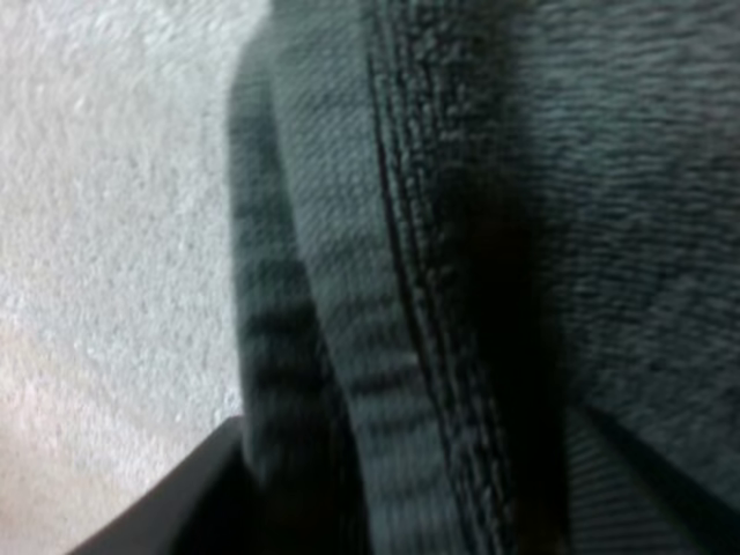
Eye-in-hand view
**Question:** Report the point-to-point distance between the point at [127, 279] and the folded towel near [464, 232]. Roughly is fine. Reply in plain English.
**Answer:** About 11 centimeters.

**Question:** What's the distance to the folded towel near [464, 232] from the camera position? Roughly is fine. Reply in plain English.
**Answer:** About 13 centimeters.

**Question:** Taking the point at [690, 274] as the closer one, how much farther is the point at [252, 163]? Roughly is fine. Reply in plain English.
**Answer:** Estimated 2 centimeters.

